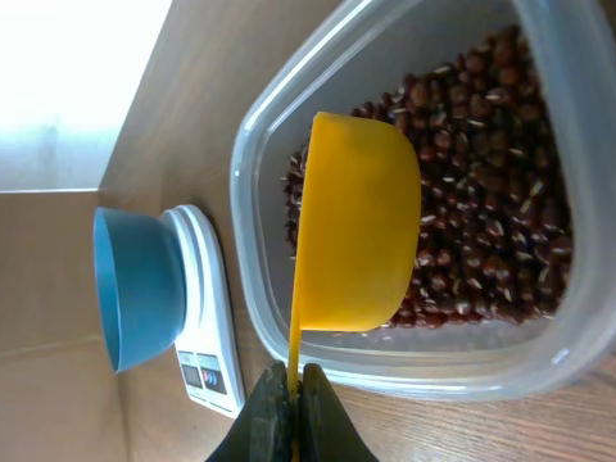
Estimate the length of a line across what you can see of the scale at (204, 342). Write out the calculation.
True span ≈ 21.7 cm
Opposite edges: (183, 206), (216, 411)
Span in pixels = √((216 - 183)² + (411 - 206)²) = 208 px
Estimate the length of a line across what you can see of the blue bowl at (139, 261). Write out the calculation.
True span ≈ 14.1 cm
Opposite edges: (131, 214), (151, 357)
Span in pixels = √((151 - 131)² + (357 - 214)²) = 144 px
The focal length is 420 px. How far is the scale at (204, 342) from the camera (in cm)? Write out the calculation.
Depth = focal length · true span / span in pixels = 420 · 21.7 / 208 = 43.8 cm
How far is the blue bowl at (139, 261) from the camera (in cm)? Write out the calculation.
Depth = focal length · true span / span in pixels = 420 · 14.1 / 144 = 41.1 cm
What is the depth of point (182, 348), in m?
0.485
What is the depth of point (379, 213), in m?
0.106
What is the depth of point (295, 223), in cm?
20.7
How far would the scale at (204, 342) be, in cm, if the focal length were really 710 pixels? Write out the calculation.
Depth = focal length · true span / span in pixels = 710 · 21.7 / 208 = 74.1 cm
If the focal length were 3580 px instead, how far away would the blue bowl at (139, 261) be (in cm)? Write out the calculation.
Depth = focal length · true span / span in pixels = 3580 · 14.1 / 144 = 350.5 cm
